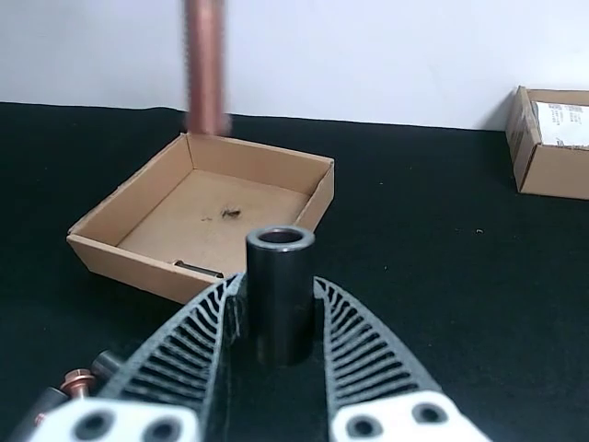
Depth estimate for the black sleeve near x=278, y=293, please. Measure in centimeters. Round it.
11 cm
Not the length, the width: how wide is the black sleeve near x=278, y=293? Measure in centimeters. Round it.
2 cm
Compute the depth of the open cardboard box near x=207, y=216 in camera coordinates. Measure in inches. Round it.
15 in
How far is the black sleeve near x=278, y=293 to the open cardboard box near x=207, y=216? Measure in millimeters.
273 mm
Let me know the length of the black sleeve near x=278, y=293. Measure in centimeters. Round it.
4 cm
